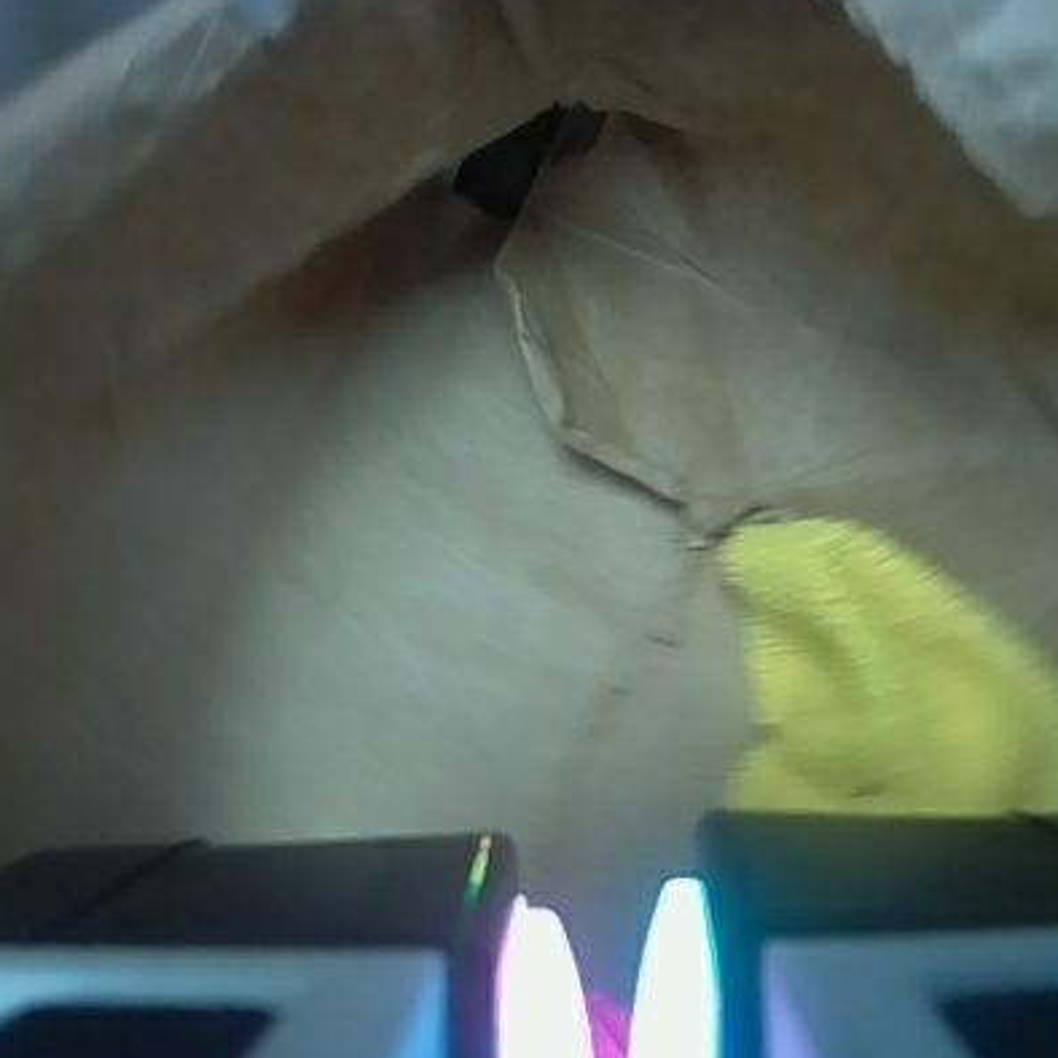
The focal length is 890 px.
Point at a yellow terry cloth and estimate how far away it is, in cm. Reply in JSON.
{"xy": [898, 696], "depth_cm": 15.4}
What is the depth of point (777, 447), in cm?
19.0
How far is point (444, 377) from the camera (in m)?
0.188
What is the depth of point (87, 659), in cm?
15.7
